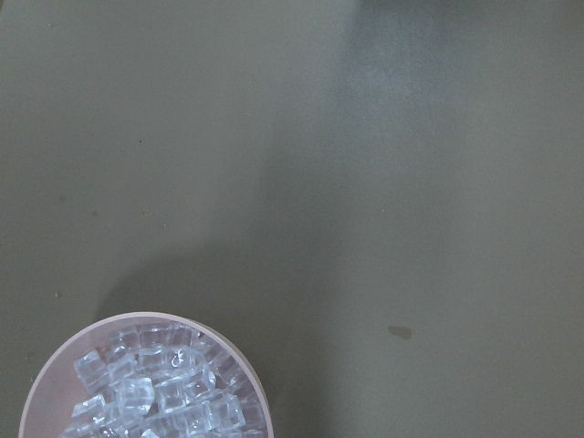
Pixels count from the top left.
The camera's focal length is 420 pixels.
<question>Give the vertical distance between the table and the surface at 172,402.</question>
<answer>It's 6.3 cm up.</answer>
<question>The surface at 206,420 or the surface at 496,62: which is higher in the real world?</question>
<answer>It's the surface at 206,420.</answer>
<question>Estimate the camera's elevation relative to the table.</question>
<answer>It's 41.4 cm up.</answer>
